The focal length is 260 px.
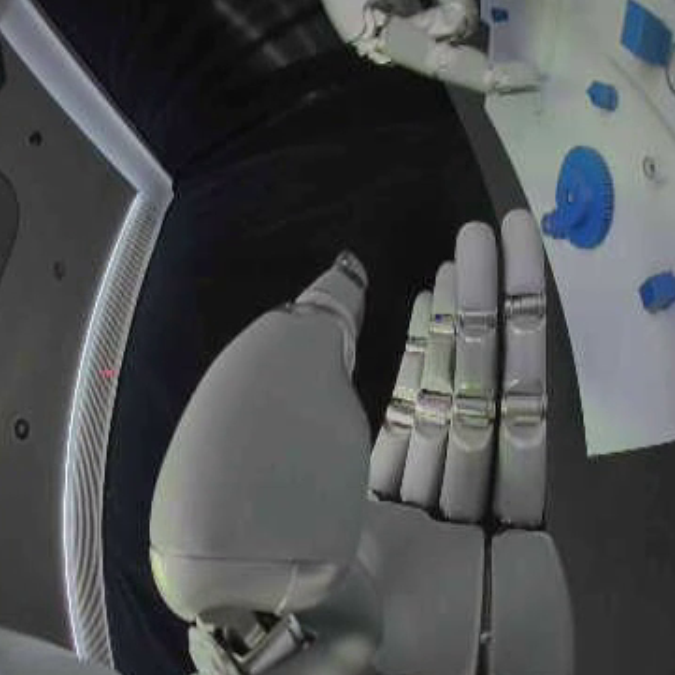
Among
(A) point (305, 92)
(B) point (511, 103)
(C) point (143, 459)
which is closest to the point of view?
(B) point (511, 103)

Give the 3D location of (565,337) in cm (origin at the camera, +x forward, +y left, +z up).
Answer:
(18.2, -21.8, 0.3)

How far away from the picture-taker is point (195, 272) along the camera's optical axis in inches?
39.62

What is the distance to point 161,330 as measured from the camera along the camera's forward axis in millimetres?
959

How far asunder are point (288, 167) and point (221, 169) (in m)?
0.547

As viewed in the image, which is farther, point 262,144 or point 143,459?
point 262,144

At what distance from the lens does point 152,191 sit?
1350 mm

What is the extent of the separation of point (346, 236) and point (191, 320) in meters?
0.647

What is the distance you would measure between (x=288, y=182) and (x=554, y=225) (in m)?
1.016

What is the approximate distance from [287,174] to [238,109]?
0.640 m

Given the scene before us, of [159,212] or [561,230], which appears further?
[159,212]

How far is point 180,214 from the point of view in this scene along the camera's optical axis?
1.278 meters

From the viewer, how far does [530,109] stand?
0.169 meters

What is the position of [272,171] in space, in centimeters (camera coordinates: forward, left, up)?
(106.0, 30.5, 61.5)

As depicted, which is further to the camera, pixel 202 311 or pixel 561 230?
pixel 202 311

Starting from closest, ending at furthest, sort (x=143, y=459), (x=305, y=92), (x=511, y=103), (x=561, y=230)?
(x=561, y=230)
(x=511, y=103)
(x=143, y=459)
(x=305, y=92)

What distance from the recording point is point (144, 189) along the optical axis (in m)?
1.308

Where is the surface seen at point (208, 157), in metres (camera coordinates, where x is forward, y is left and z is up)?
(1.397, 0.851, 0.946)

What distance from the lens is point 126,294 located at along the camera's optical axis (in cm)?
108.6

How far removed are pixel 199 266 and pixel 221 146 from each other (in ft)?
2.703

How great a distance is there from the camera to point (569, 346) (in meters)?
0.175

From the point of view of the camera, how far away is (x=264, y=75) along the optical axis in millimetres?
1000

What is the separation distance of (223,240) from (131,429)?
2.481ft
